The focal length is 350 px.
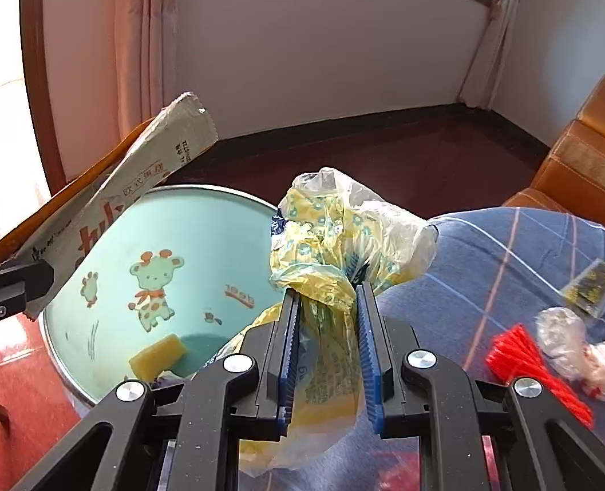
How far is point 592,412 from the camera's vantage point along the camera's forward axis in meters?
0.190

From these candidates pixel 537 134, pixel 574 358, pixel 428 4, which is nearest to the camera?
pixel 574 358

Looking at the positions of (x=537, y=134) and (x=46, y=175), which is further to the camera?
(x=537, y=134)

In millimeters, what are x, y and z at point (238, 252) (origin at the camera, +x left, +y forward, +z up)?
(63, 347, -8)

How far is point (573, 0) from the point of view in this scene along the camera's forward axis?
53.58 inches

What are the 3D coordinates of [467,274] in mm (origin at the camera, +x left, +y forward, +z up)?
(-135, 269, -27)

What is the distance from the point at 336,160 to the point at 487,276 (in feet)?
4.308

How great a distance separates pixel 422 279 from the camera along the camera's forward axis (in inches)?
10.16

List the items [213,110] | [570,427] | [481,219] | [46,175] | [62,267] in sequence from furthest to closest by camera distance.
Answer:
[213,110]
[46,175]
[481,219]
[62,267]
[570,427]

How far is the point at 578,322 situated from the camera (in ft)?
0.687

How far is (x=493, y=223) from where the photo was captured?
0.325 meters

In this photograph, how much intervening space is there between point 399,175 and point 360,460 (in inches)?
59.78

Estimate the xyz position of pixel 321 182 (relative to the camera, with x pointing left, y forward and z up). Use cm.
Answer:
(-0.9, 16.1, 2.9)

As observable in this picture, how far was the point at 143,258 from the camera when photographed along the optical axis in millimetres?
327

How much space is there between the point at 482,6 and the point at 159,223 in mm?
2291

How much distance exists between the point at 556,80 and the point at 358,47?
1.556m

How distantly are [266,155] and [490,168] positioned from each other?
1307mm

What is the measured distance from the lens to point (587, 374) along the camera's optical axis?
0.194 meters

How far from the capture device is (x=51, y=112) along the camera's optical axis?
776mm

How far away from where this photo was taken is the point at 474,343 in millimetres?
226

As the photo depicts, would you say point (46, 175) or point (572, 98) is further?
point (572, 98)

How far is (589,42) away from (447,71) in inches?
42.89

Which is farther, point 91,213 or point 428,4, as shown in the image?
point 428,4
